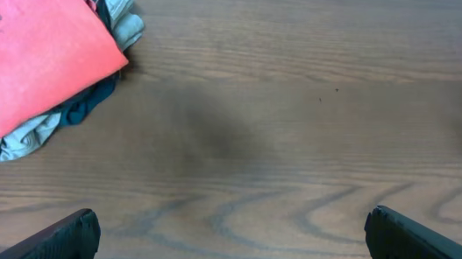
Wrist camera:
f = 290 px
How far should the end effector advance along its axis to be level with the folded red shirt near (26, 43)?
Options: 15 centimeters | 9 centimeters | 6 centimeters | 25 centimeters

25 centimeters

Is the folded red shirt near (26, 43) left or right of the gripper, and by how much?
Options: left: 23 centimeters | right: 23 centimeters

left: 23 centimeters

